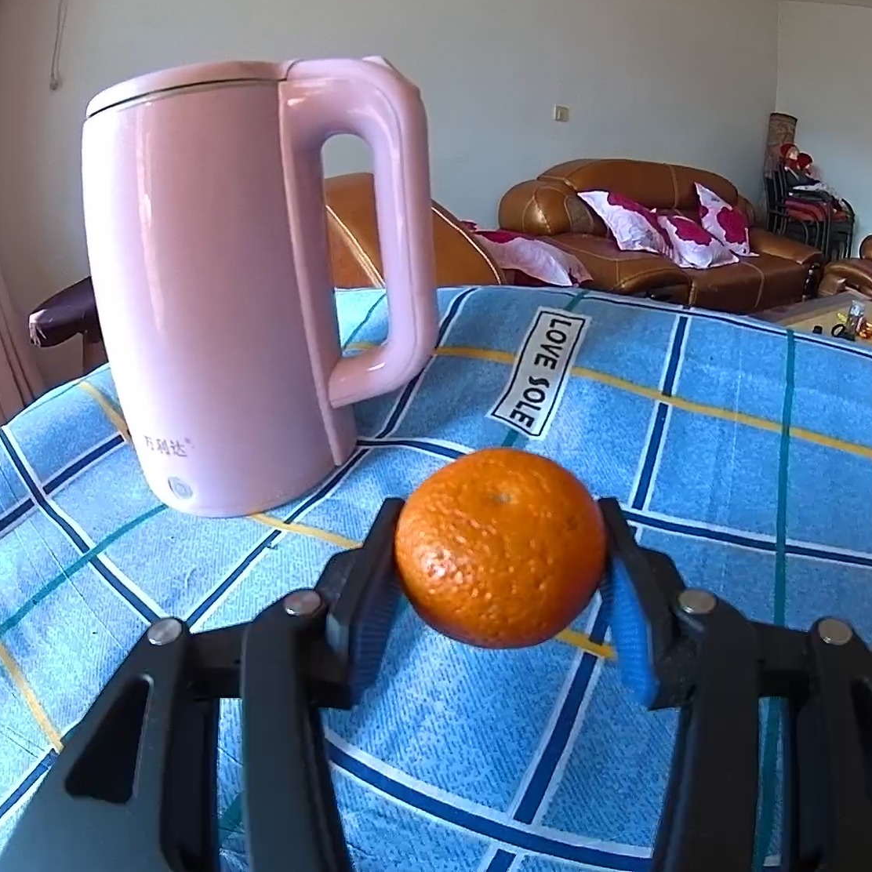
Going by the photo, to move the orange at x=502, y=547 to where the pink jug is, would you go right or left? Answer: left
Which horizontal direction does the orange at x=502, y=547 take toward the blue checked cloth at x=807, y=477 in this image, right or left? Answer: right
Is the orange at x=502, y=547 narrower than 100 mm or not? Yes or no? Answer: Yes
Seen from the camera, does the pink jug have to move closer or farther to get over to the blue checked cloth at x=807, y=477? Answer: farther
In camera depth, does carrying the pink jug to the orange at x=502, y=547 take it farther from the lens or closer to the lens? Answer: closer
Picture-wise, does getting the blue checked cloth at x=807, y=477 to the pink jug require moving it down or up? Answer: up
